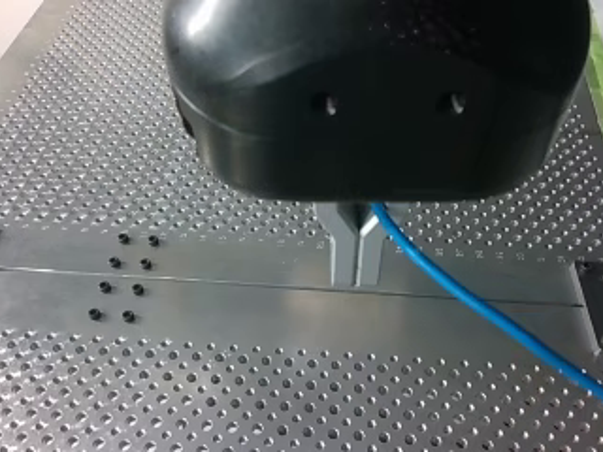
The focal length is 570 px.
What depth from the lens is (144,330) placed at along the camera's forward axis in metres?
0.509

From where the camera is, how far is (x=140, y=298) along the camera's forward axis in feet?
1.747

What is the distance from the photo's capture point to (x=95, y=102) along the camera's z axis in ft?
2.406

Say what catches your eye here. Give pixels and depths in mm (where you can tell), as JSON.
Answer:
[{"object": "tabletop", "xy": [97, 142], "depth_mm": 682}, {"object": "blue cable", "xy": [490, 315]}]

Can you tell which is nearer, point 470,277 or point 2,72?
point 470,277

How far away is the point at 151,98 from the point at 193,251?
26.6 cm

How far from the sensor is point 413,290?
0.539 meters

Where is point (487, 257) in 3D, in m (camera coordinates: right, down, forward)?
(0.185, 0.031, 0.567)

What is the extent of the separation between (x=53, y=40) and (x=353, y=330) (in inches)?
24.50

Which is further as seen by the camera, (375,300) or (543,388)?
(375,300)

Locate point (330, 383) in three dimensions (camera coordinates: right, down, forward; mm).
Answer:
(24, 132, 474)

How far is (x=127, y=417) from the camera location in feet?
1.492

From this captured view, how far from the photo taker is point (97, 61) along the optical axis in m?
0.794

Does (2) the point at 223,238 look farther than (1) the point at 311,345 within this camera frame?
Yes

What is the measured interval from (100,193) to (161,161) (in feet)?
0.252

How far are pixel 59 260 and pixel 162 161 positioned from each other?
165 mm

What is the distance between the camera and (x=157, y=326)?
511mm

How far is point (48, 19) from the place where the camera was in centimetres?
86.7
